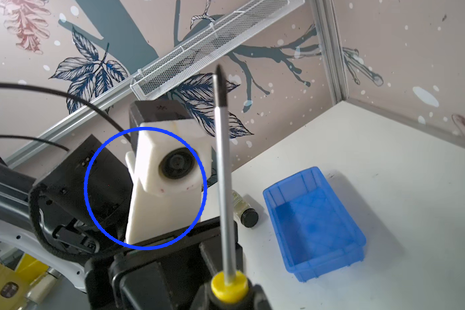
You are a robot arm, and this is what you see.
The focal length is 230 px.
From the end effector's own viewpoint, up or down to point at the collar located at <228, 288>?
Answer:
up
